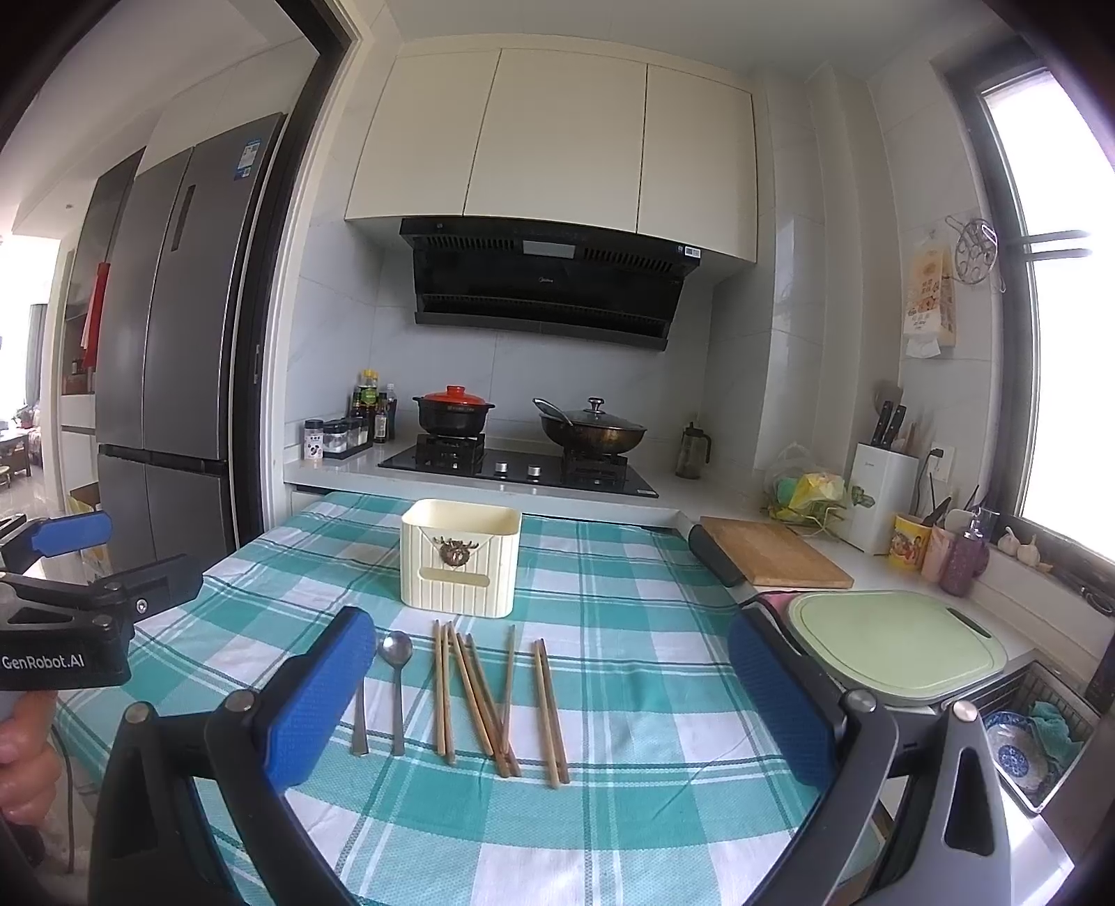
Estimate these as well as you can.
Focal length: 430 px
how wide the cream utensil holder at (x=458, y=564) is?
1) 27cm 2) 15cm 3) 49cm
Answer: 2
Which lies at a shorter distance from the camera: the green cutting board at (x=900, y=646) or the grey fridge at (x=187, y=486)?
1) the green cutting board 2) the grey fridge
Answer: 1
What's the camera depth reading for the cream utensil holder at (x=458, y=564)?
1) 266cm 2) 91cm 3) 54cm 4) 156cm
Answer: 3
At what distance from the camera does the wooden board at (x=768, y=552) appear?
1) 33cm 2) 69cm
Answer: 2
